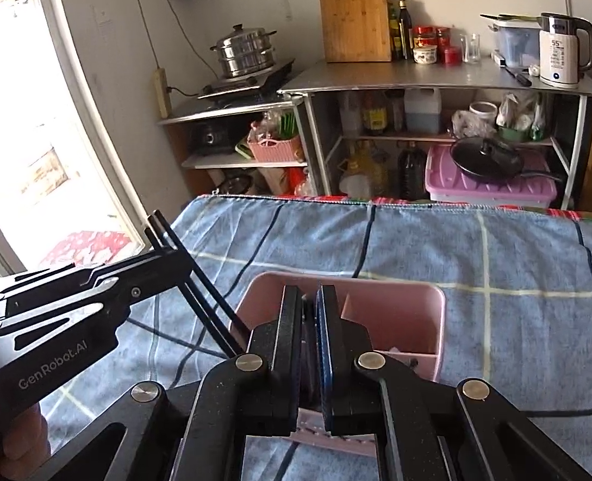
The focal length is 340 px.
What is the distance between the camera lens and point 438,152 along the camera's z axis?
4.238 ft

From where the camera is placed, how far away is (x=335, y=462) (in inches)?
10.03

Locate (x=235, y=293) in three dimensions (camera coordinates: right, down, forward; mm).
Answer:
(-82, 72, 447)

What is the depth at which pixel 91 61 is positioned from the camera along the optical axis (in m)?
1.020

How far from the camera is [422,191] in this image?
149.3 centimetres

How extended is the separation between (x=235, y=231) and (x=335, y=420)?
1.654ft

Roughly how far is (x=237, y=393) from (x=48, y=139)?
4.283 meters

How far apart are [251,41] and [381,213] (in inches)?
42.17

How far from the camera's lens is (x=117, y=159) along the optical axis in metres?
1.272

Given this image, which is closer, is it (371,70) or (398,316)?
(398,316)

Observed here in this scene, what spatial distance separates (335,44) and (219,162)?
75.3 cm

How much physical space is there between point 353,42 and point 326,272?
121.6 cm

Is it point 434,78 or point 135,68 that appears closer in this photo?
point 434,78

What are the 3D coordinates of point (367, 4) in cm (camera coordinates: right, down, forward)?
(29.3, -96.9, 111.0)

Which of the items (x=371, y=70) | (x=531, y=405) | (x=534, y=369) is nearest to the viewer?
(x=531, y=405)

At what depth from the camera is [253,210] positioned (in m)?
0.585

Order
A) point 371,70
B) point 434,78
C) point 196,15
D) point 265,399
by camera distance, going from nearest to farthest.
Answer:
point 265,399 → point 434,78 → point 371,70 → point 196,15

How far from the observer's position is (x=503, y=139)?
45.33 inches

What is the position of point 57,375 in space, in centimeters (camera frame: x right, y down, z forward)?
(-8.5, 5.0, 9.1)

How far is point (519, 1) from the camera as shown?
34.02 inches

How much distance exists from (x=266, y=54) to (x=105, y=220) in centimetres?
174.5

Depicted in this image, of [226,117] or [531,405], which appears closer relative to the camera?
[531,405]

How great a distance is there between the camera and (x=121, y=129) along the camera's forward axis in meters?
1.239
